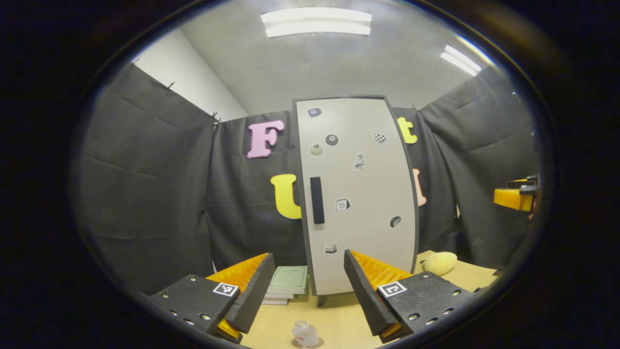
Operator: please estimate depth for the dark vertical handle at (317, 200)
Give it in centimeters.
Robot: Roughly 48.8 cm.
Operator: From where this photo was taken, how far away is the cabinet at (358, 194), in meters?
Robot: Roughly 0.484 m.
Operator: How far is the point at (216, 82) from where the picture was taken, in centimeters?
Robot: Roughly 186.3 cm.
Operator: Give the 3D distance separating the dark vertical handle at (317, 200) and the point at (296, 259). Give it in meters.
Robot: Roughly 0.636 m.
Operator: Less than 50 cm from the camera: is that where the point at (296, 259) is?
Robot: No.
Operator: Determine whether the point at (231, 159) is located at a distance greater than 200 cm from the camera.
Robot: No.
